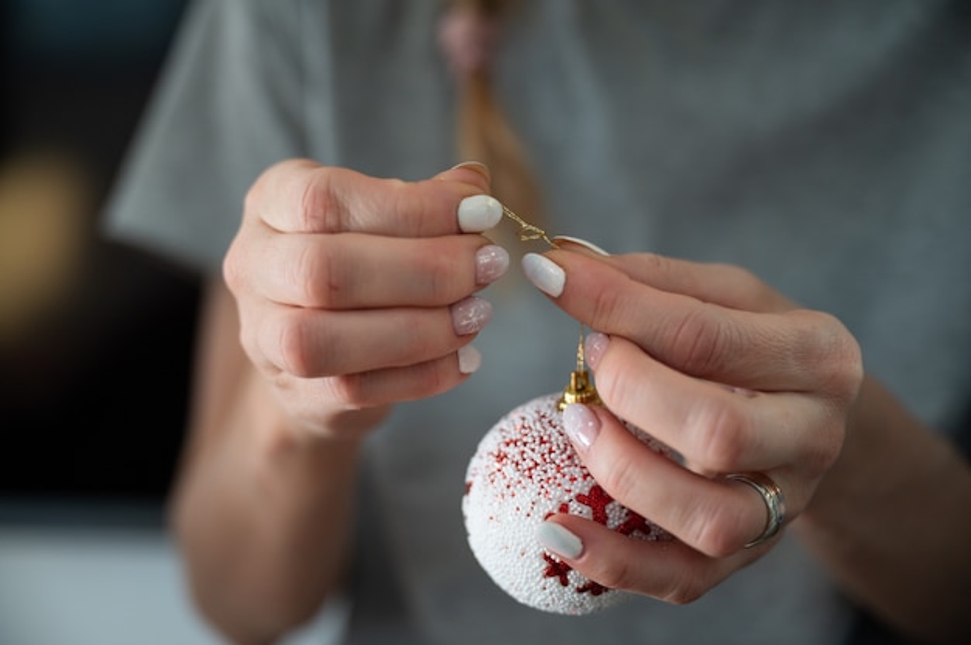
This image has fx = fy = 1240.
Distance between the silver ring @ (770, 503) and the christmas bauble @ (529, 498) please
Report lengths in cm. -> Estimated: 6.5 centimetres.
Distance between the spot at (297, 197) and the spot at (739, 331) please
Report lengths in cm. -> Estimated: 12.4 centimetres.
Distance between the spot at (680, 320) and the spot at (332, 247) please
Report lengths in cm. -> Estimated: 9.4 centimetres.
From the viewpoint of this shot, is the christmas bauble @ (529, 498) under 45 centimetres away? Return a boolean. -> True
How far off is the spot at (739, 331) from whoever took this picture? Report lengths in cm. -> 32.6 centimetres, roughly.
